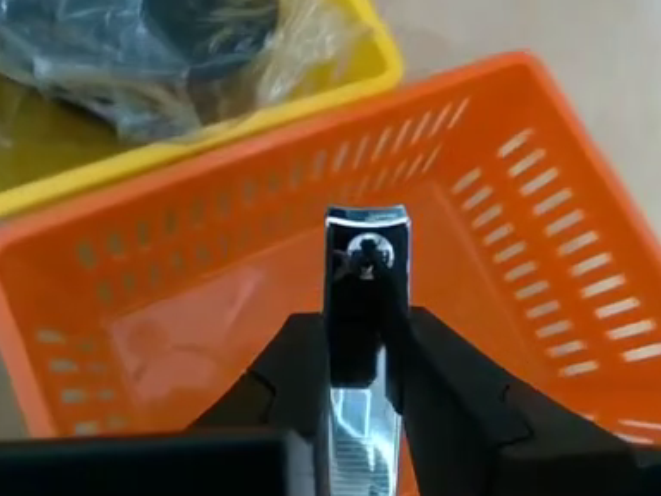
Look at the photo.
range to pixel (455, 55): 23.6 centimetres
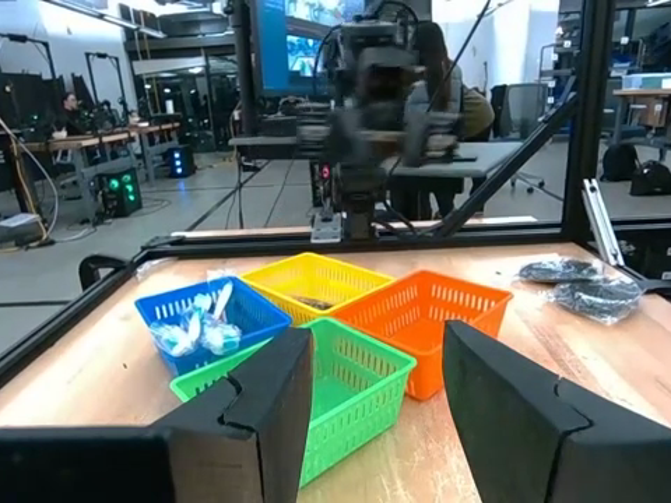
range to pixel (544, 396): 6.8 centimetres
